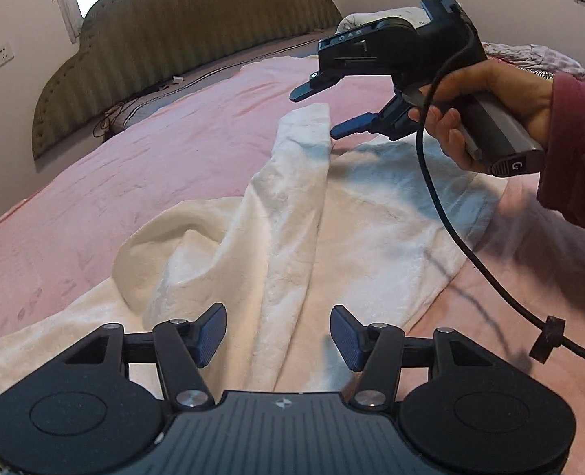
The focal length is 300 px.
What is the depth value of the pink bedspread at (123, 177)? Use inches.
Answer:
15.0 in
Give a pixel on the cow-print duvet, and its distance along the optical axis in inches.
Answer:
I can't see the cow-print duvet here.
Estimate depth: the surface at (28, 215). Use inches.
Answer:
15.1 in
